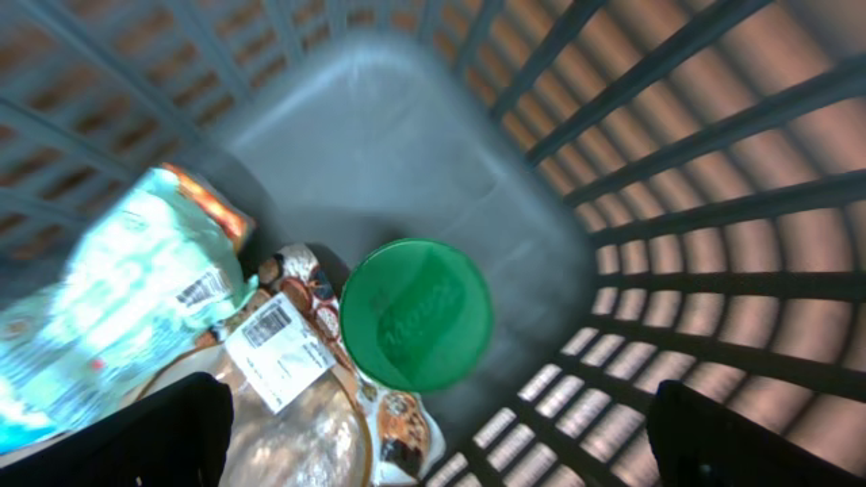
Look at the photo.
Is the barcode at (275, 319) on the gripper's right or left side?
My answer: left.

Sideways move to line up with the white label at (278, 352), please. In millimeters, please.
From here, 79mm to the left.

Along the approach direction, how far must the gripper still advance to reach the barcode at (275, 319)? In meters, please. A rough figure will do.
0.12m in the pointing direction.

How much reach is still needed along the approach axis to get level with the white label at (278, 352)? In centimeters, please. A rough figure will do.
The white label at (278, 352): 11cm.

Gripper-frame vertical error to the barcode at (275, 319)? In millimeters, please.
Move the gripper 64mm down.

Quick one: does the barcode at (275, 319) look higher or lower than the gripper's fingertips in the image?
In the image, the barcode at (275, 319) appears higher than the gripper's fingertips.

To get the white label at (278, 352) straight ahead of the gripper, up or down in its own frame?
Shift down.

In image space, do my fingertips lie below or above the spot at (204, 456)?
In the photo, the fingertips are above the spot at (204, 456).

